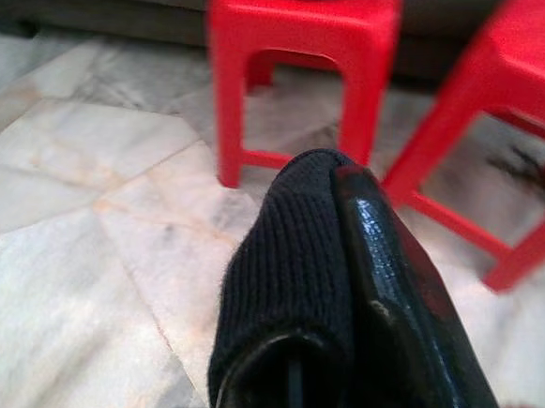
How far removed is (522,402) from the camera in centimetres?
67.6

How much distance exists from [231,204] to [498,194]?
607mm

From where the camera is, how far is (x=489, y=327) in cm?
73.7

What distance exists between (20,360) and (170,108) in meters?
0.637

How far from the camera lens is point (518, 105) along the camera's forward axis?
1.573ft

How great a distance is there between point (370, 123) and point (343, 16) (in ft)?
0.614

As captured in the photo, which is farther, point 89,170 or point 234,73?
point 89,170

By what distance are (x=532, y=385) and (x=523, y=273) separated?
0.203 metres

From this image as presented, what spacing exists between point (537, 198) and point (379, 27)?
628 mm

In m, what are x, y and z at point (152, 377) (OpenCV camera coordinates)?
(-0.217, 0.314, 0.686)

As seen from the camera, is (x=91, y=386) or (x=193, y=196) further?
(x=193, y=196)

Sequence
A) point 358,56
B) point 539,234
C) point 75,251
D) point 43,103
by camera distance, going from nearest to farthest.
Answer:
point 358,56
point 539,234
point 75,251
point 43,103

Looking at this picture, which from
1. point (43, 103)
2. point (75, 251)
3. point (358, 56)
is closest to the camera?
point (358, 56)

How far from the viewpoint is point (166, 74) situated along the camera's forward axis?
103.8 centimetres

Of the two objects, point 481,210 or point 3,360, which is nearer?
point 3,360

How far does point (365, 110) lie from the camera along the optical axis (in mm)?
596

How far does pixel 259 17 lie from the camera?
0.504m

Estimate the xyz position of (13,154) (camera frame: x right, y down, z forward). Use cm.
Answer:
(-62.9, -12.1, 92.3)

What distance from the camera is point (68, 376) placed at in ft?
2.254

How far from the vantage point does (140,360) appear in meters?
0.700

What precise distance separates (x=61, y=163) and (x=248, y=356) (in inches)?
38.65

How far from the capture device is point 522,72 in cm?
45.0

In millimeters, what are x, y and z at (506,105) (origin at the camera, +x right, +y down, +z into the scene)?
(300, -127, 487)
